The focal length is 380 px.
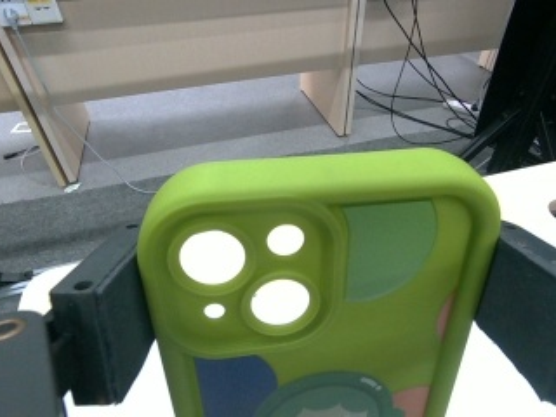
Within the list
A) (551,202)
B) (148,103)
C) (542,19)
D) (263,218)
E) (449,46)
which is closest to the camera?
(263,218)

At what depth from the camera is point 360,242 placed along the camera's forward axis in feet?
0.227

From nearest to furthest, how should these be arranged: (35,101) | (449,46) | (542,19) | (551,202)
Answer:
(551,202) → (542,19) → (35,101) → (449,46)

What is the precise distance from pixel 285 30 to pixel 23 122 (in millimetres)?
1430

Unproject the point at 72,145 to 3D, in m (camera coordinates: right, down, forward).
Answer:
(-0.857, -0.264, 1.568)

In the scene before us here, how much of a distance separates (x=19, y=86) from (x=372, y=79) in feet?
5.696

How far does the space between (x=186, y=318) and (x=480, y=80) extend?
254.8 cm

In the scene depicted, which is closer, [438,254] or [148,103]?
[438,254]

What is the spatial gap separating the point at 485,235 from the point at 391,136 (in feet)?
5.803

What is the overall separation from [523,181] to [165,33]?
1.215 meters

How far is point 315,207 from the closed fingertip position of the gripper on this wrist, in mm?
49

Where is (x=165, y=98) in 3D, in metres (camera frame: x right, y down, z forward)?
(-0.625, -0.616, 2.102)

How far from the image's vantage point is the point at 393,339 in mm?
82

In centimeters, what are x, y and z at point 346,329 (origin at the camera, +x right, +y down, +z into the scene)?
(1.4, 2.5, 7.9)

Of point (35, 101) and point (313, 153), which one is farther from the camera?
point (313, 153)

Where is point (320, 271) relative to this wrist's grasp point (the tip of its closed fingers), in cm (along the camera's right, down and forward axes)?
(-0.4, 0.6, -4.1)

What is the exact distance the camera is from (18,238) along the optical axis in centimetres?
128.9

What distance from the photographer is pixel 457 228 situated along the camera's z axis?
70mm

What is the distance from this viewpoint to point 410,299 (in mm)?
77

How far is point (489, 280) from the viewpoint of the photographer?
0.254 ft

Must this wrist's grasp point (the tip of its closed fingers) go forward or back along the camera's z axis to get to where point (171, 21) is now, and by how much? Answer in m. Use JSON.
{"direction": "forward", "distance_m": 1.149}

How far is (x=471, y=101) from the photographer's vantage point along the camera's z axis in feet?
6.463

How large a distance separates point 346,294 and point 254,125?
1828mm

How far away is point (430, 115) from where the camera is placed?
187.2 cm

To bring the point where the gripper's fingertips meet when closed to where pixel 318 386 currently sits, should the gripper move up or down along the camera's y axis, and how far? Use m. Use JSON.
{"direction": "down", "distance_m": 0.034}

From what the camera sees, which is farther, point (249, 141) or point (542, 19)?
point (249, 141)

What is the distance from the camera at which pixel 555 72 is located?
1.147 m
